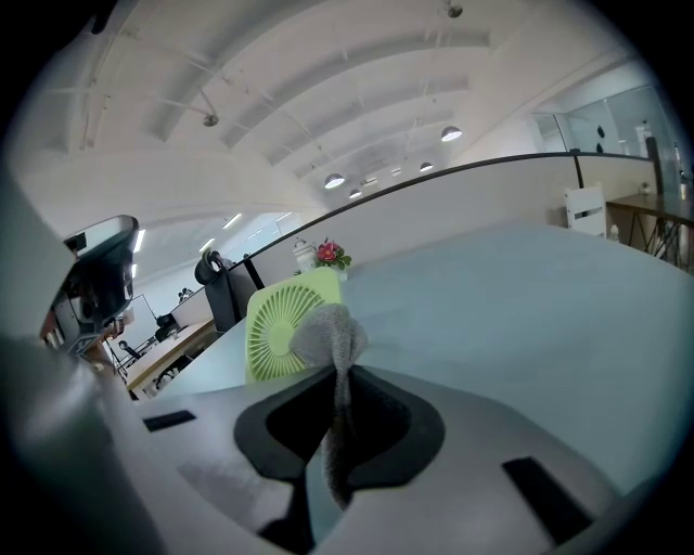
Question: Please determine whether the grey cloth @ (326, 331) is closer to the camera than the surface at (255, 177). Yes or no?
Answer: yes

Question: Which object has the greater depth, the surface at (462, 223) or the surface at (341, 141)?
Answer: the surface at (341, 141)

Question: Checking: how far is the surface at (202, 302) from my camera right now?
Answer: 1050 mm

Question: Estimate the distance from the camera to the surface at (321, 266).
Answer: 537 mm

